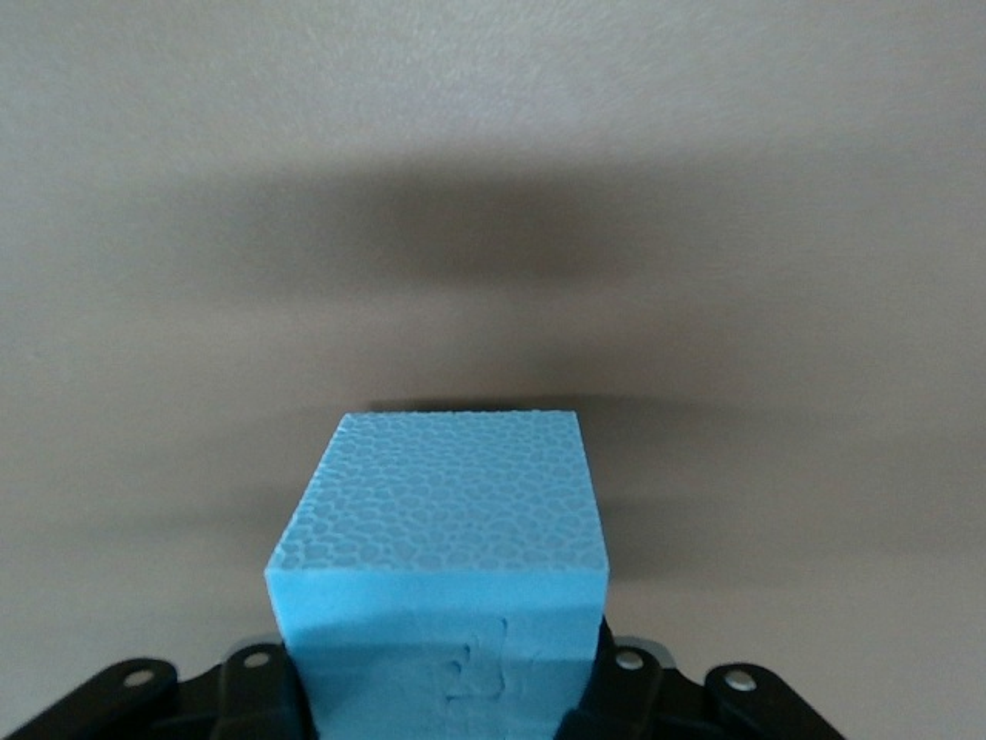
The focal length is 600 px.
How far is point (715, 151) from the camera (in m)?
0.134
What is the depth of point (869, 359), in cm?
15.4
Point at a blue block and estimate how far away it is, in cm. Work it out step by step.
Position in the image: (439, 569)
Edges: (265, 575), (607, 575)
Size in pixels = 607 - 265 = 342 px
Actual size ≈ 5.8 cm
Distance from the camera = focal length * actual size / size in pixels = 600 * 5.8 / 342 = 10.2 cm
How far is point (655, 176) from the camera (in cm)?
13.7
